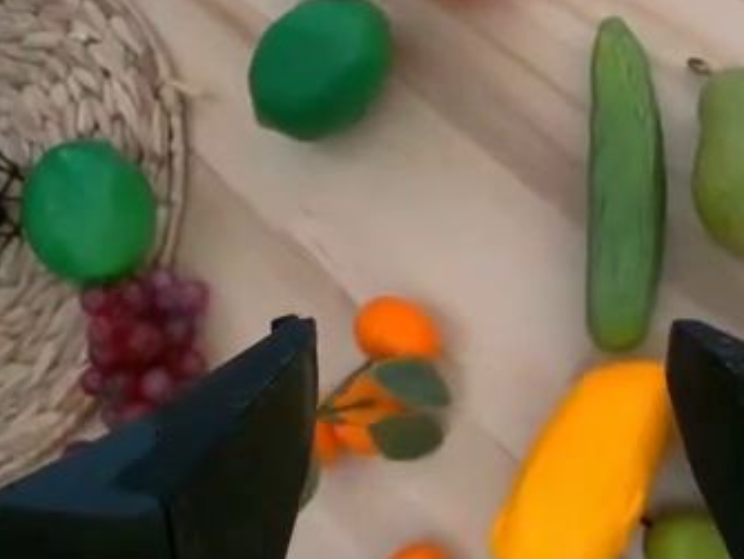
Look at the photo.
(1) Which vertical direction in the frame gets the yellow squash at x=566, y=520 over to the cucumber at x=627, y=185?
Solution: up
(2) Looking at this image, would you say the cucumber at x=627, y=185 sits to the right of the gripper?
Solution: yes
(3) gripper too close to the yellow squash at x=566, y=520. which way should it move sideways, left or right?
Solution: left
